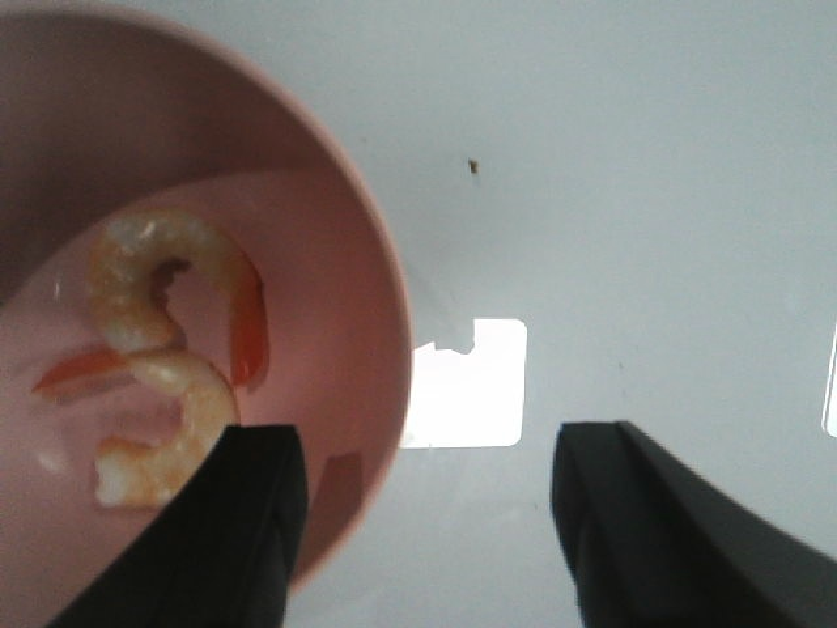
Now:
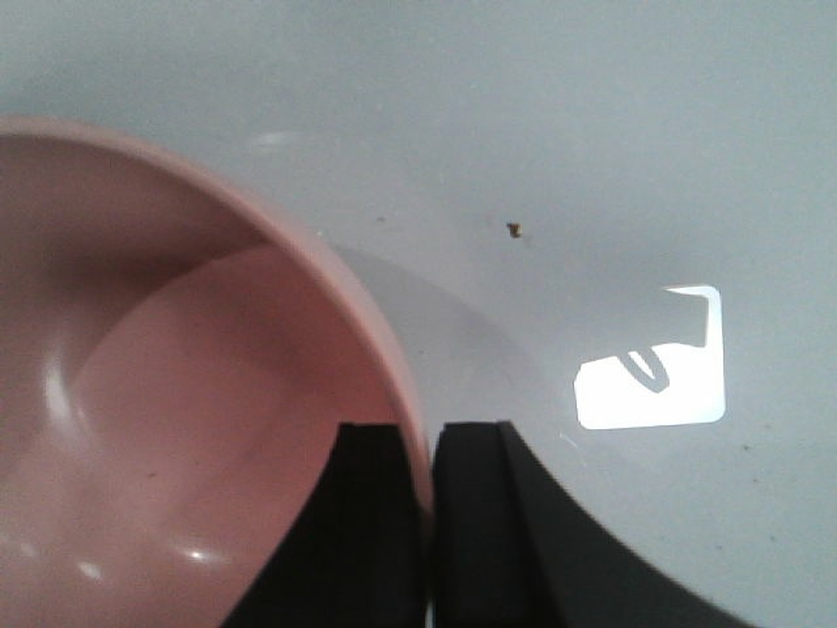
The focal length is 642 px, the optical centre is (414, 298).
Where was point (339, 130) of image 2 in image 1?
[339, 60]
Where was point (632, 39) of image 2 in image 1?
[579, 38]
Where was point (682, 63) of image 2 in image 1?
[612, 64]
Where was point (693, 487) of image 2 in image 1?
[578, 400]
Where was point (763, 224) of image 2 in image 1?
[651, 197]
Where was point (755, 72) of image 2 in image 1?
[660, 82]
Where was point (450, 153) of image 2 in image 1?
[430, 100]
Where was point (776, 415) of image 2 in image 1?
[642, 346]
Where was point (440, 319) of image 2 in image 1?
[400, 242]
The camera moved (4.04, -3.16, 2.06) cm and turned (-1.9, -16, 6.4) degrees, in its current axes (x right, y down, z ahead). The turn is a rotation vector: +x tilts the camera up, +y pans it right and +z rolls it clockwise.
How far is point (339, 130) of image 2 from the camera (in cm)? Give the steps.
Match in image 1: (339, 60)
Lens distortion: small
Corrected for the turn = (339, 60) rotated by (1.9, 16, -6.4) degrees = (491, 35)
Parallax in x = 491 - 339 = 152 px
Pixels from centre = 491 - 414 = 77 px
Depth = (focal length * move right - pixels from centre * move ahead) / parallax = (642 * 4.04 - 77 * 2.06) / 152 = (2593.68 - 158.62) / 152 = 2435.06 / 152 = 16.0 cm
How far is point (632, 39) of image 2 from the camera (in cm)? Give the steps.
Match in image 1: (579, 38)
Lens distortion: small
Corrected for the turn = (579, 38) rotated by (1.9, 16, -6.4) degrees = (757, -49)
Parallax in x = 757 - 632 = 125 px
Pixels from centre = 757 - 414 = 343 px
Depth = (focal length * move right - pixels from centre * move ahead) / parallax = (642 * 4.04 - 343 * 2.06) / 125 = (2593.68 - 706.58) / 125 = 1887.1 / 125 = 15.1 cm
